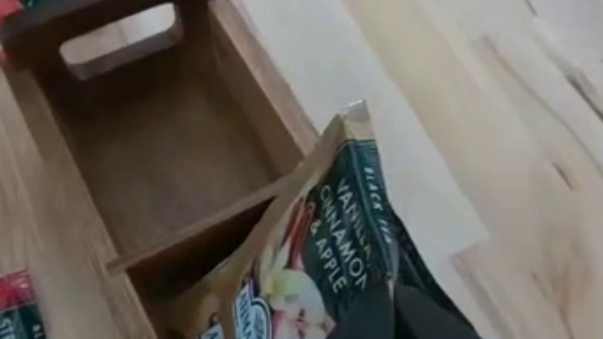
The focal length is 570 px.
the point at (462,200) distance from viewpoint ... 0.232 m
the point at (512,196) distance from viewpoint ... 0.234 m
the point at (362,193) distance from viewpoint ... 0.123 m
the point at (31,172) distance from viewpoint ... 0.226 m
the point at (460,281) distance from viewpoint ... 0.216 m
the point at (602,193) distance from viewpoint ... 0.237 m
